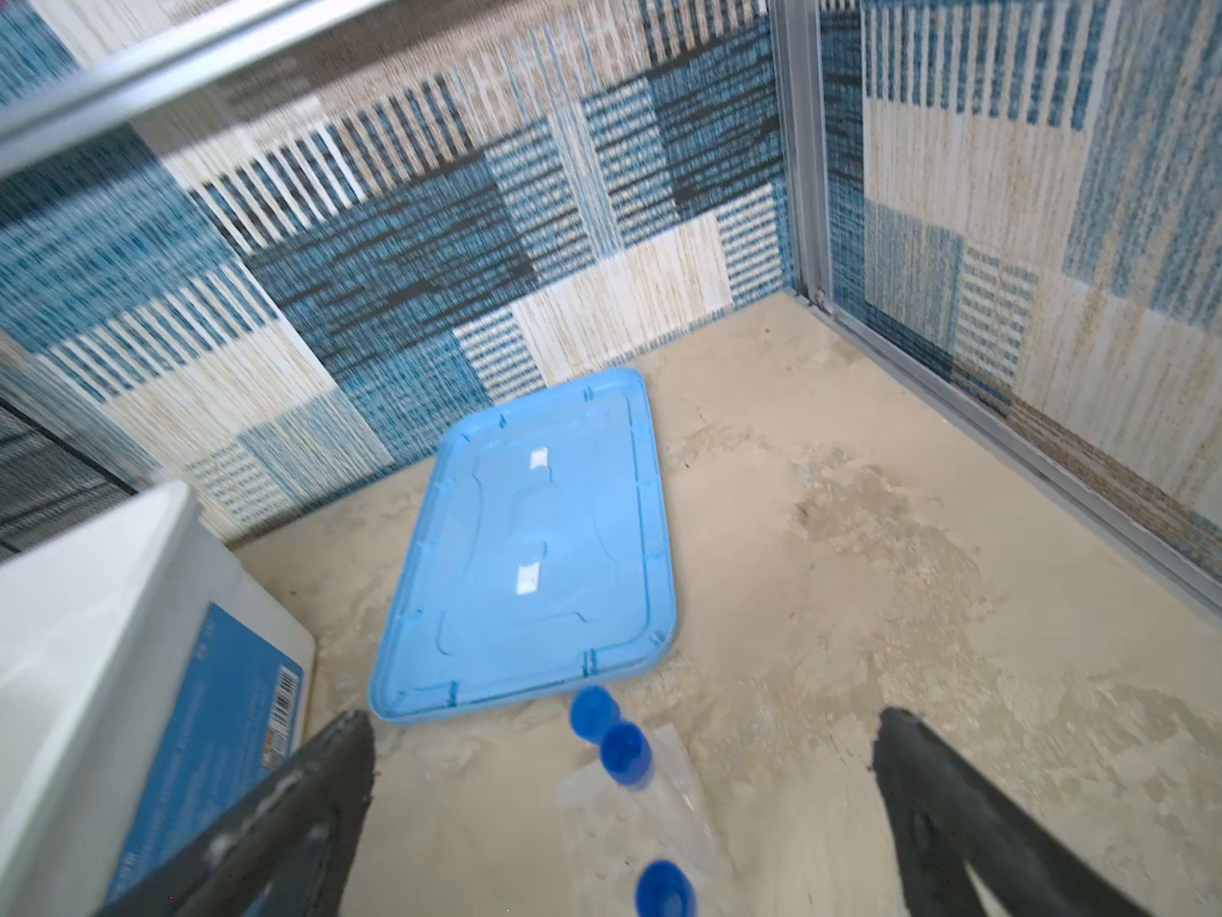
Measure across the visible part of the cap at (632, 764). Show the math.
Physical size ~ 2.1 cm
Edges: (611, 727), (644, 786)
Size in pixels = sqrt((644 - 611)**2 + (786 - 727)**2) = 68 px
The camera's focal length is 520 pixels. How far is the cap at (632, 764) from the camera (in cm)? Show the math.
Distance from the camera = focal length * physical size / size in pixels = 520 * 2.1 / 68 = 16.1 cm
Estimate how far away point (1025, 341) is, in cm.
40.0
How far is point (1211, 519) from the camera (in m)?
0.32
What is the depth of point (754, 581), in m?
0.38
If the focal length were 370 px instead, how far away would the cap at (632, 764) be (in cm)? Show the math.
Distance from the camera = focal length * physical size / size in pixels = 370 * 2.1 / 68 = 11.4 cm
